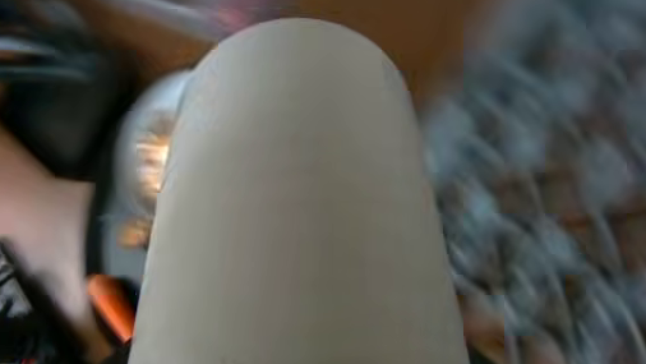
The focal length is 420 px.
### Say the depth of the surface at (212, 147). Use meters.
0.090 m

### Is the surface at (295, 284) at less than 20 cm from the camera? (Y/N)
Y

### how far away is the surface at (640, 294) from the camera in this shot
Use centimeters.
28.6 cm

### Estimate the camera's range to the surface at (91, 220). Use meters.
0.522 m

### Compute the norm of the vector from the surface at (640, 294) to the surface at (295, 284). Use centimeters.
31.0 cm

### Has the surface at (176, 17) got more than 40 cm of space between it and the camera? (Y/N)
Y

